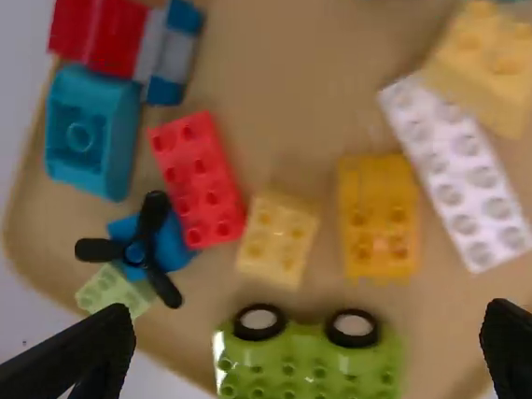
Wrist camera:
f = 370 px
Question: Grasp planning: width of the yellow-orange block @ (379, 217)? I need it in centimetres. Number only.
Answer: 3.4

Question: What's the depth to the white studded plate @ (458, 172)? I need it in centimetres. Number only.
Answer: 16.1

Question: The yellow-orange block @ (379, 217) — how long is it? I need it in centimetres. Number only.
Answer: 5.5

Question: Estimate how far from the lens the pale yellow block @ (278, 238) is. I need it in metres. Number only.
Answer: 0.167

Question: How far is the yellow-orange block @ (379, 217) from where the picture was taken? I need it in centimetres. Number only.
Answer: 15.9

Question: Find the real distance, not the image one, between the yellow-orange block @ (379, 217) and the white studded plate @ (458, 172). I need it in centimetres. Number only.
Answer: 4.1

